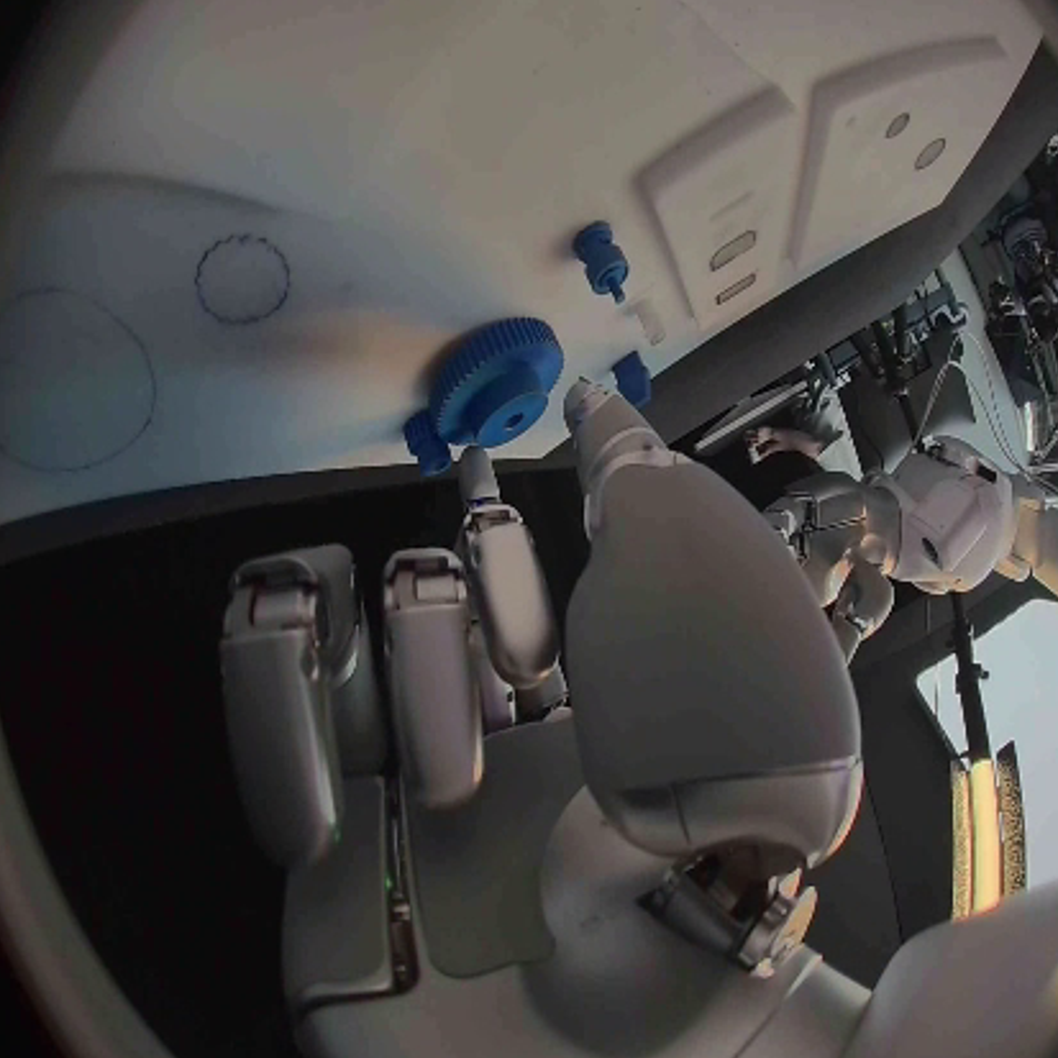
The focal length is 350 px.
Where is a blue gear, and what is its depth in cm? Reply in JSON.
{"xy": [500, 377], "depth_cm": 13.3}
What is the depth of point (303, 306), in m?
0.07
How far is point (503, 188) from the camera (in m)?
0.07
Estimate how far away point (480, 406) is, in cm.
13.6
